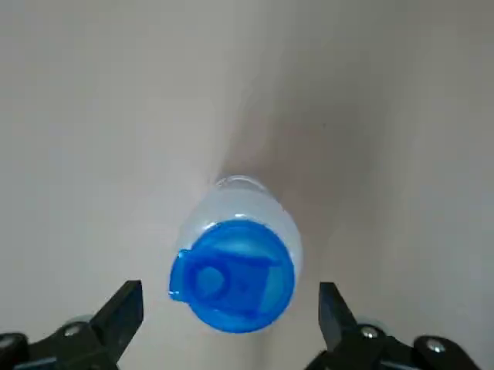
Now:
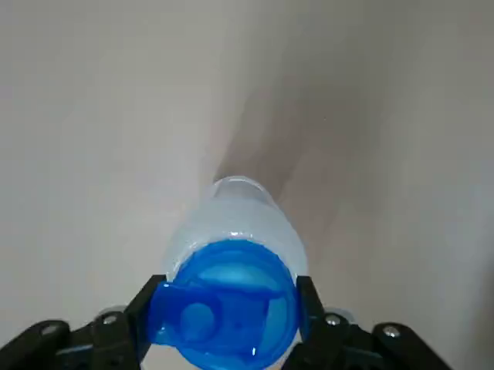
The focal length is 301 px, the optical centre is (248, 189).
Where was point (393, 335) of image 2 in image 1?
on the gripper
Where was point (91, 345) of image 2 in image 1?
on the gripper
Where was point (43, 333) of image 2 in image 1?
on the gripper
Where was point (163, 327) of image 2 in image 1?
on the gripper
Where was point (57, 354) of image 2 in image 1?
on the gripper
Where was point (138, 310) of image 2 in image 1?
on the gripper
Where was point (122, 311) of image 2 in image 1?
on the gripper
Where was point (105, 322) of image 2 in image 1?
on the gripper
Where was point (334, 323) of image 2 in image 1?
on the gripper
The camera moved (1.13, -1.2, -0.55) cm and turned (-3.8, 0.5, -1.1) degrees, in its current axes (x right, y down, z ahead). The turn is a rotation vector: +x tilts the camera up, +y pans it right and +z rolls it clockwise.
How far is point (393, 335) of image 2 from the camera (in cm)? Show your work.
In image 1: it moves with the camera, so can't triangulate
Depth by eye ≈ 9.3 cm
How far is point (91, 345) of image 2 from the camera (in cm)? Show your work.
In image 1: it moves with the camera, so can't triangulate
Depth by eye ≈ 9.2 cm
